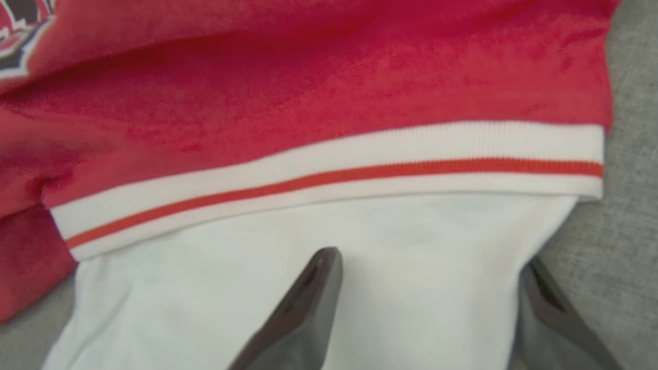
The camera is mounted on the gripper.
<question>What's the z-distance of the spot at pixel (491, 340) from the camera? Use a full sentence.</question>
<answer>As far as I can tell, the spot at pixel (491, 340) is 3.3 inches from the camera.</answer>
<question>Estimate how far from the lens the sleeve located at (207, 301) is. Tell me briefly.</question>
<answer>The sleeve located at (207, 301) sits 5.0 inches from the camera.</answer>
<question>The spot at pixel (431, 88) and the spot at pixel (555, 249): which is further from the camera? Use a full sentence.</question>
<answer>Checking the spot at pixel (431, 88) against the spot at pixel (555, 249), the farther from the camera turns out to be the spot at pixel (431, 88).</answer>
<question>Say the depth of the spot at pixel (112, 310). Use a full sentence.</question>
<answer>The spot at pixel (112, 310) appears at a camera distance of 5.6 inches.</answer>
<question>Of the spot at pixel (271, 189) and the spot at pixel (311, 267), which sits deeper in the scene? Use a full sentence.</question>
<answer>When the spot at pixel (271, 189) and the spot at pixel (311, 267) are compared by camera distance, the farther is the spot at pixel (271, 189).</answer>
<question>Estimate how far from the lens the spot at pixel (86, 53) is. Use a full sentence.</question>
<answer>The range from the camera to the spot at pixel (86, 53) is 4.8 inches.</answer>
